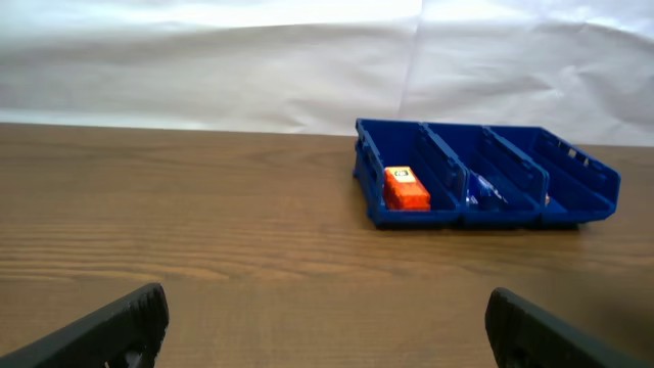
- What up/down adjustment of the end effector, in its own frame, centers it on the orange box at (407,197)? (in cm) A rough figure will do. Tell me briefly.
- Move 11 cm down.
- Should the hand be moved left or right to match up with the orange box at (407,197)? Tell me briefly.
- Easy: right.
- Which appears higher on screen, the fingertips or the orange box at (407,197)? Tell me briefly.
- In the image, the orange box at (407,197) appears higher than the fingertips.
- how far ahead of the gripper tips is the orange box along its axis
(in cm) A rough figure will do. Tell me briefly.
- Approx. 27 cm.
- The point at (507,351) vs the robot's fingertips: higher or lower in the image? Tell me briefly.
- In the image, the point at (507,351) appears lower than the robot's fingertips.
